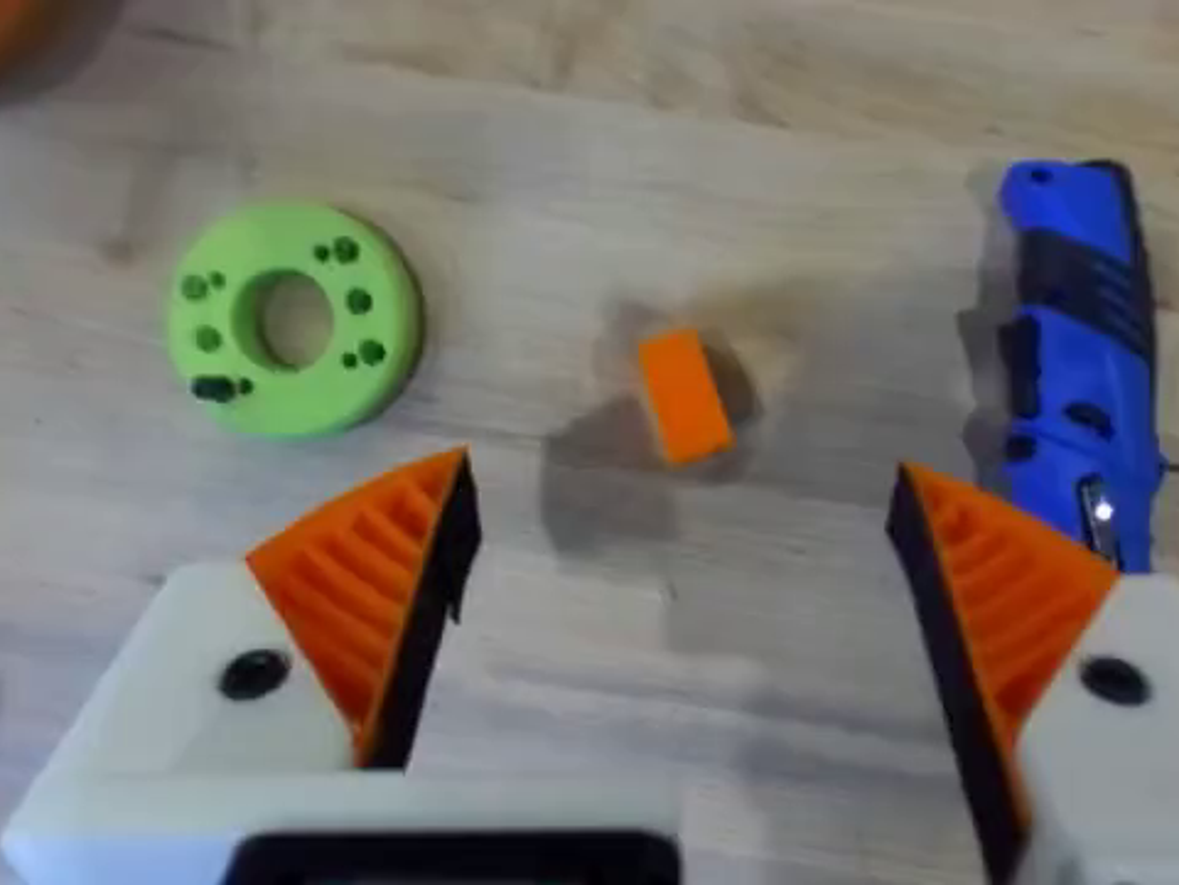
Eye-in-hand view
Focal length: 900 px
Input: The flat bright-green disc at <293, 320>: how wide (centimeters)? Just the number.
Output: 9.2
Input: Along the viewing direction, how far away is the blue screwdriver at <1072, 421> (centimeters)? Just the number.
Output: 30.8
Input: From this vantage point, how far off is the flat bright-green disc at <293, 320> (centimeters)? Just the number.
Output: 34.4
